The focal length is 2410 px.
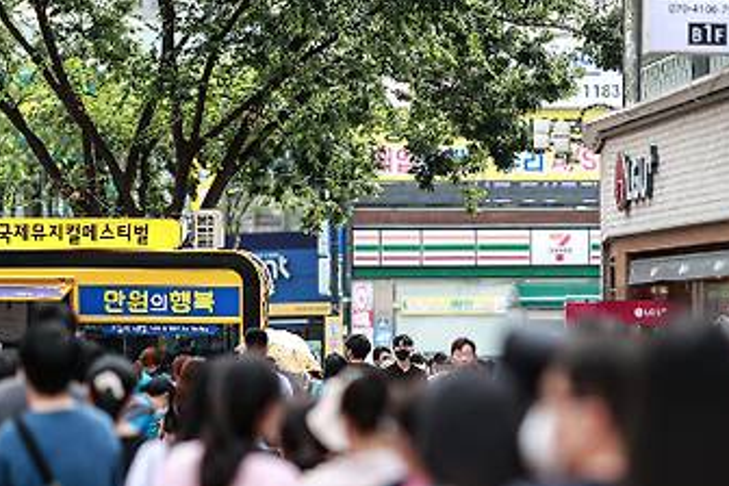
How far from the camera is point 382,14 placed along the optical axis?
2903 cm

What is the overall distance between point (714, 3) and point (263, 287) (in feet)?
15.8

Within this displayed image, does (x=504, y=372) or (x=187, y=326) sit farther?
(x=187, y=326)

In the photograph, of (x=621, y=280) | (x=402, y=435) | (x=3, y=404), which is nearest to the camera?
(x=402, y=435)

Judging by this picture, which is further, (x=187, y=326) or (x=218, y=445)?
(x=187, y=326)

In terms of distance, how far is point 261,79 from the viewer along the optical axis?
30350 mm

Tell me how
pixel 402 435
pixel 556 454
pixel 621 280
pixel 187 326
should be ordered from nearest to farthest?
pixel 556 454
pixel 402 435
pixel 187 326
pixel 621 280

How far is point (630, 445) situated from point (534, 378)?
5.03ft

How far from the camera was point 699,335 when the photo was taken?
4.14 meters

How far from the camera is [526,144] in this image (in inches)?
1229

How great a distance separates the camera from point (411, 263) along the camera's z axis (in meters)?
69.2

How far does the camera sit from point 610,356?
4.79 metres

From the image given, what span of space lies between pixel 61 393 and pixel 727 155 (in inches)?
621

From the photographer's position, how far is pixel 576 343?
4.89 metres

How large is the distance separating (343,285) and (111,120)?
29573 millimetres

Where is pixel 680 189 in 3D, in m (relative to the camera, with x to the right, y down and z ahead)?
(3.33, -0.56, 25.33)

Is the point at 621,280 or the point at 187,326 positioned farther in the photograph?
the point at 621,280

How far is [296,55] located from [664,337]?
990 inches

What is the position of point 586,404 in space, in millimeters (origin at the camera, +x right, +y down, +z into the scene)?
(448, 325, 4835)

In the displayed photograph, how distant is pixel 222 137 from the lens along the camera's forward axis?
3317cm

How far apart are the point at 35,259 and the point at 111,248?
2.32ft

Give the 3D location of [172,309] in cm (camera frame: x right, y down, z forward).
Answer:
(-176, 61, 2219)

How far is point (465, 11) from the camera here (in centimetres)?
2954
